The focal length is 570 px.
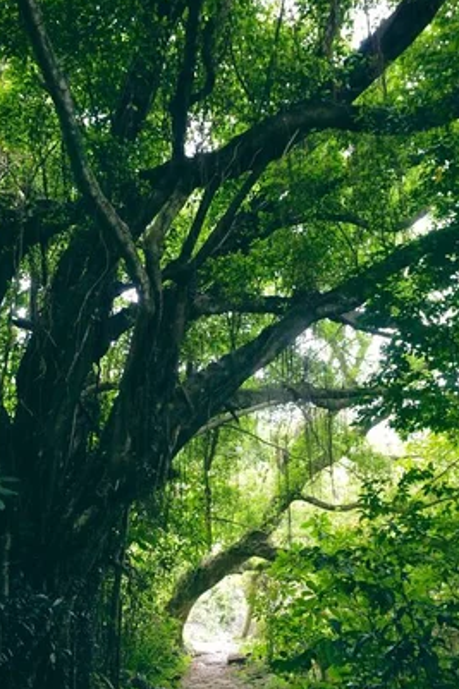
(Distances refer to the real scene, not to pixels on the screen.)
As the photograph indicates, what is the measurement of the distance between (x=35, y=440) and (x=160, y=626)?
501 centimetres

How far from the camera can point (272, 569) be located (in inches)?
136

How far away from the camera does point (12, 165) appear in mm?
5219

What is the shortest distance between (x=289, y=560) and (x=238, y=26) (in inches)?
157

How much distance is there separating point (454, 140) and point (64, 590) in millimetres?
4568

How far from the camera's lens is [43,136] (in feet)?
16.0

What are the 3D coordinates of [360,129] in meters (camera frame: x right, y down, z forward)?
(1.12, -1.82, 4.94)

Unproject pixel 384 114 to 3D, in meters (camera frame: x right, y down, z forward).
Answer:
(1.28, -1.88, 4.76)

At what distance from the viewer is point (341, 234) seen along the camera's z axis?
6.05m

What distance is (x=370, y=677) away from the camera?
2.63 metres

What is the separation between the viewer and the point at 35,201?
195 inches

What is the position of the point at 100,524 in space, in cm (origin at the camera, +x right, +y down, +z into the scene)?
(-107, 152, 472)

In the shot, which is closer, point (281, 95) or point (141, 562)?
point (281, 95)

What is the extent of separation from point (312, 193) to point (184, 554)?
5.07 metres

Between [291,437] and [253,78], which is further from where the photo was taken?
[291,437]

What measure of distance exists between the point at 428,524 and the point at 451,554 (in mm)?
286

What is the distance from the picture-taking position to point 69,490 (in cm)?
469

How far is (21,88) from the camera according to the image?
16.6ft

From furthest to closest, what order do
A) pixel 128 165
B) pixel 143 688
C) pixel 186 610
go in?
pixel 186 610
pixel 143 688
pixel 128 165

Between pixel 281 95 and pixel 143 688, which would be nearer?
pixel 281 95

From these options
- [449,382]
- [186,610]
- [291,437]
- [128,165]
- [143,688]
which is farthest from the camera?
[186,610]

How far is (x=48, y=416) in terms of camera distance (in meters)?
4.70

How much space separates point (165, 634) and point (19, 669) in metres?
4.75
